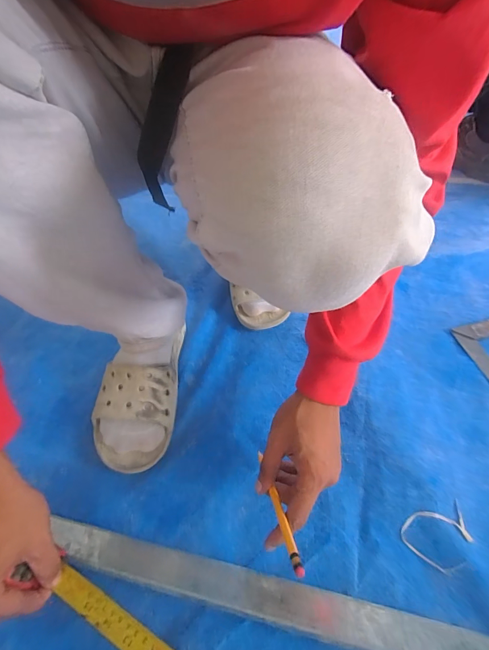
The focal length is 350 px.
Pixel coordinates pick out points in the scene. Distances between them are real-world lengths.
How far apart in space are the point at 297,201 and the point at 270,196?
1.2cm

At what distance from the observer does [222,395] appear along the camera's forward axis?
51.5 centimetres

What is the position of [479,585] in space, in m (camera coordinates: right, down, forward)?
(0.232, 0.256, 0.350)

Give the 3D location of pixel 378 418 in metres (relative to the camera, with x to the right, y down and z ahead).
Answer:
(0.179, 0.123, 0.463)

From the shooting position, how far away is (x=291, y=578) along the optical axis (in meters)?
0.370

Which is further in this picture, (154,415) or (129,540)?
(154,415)

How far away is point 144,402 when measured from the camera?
1.525ft

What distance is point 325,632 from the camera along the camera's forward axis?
329 millimetres

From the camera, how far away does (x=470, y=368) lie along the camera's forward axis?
504 mm

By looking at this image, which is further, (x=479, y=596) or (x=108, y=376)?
(x=108, y=376)

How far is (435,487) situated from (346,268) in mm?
352

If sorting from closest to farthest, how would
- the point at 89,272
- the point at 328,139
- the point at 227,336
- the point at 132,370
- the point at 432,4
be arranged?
the point at 328,139
the point at 432,4
the point at 89,272
the point at 132,370
the point at 227,336

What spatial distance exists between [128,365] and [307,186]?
0.397 metres

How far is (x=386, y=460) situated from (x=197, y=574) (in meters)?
0.245

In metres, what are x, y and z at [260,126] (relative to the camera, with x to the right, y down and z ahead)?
(0.007, -0.091, 0.154)

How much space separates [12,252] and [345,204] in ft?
0.672

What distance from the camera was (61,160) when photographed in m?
0.218

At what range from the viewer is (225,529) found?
0.406 metres

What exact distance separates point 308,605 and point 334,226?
1.207 ft

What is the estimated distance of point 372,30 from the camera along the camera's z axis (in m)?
0.208

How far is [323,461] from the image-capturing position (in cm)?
33.5

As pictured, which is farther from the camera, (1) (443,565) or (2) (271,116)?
(1) (443,565)

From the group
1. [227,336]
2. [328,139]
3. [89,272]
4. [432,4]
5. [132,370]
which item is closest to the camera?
[328,139]
